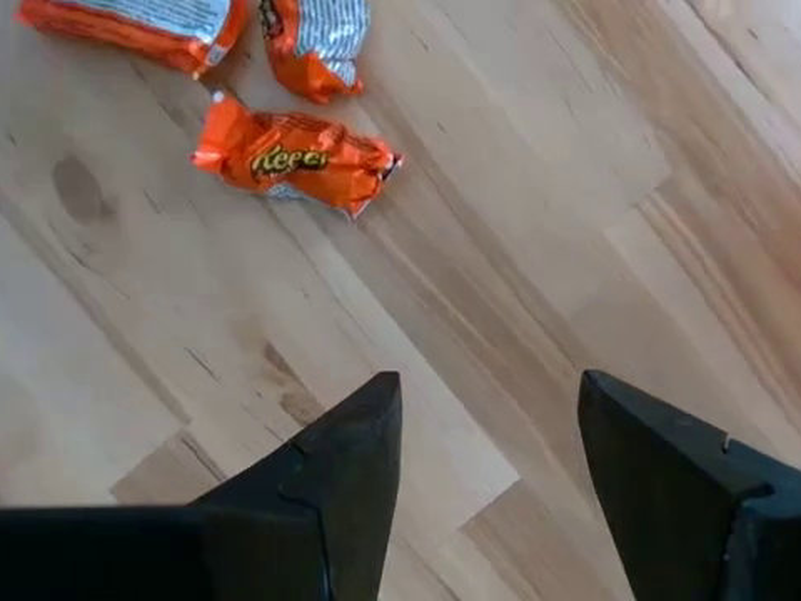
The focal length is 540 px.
(1) Would the orange candy near (282, 156) remain out ahead of the end effector after it moves 8.8 in forward? Return a boolean.
Solution: False
(2) If the end effector should aim straight at the orange candy near (282, 156), what in-plane move is needed (inches)?
Solution: Left by 2.8 in; up by 1.4 in.
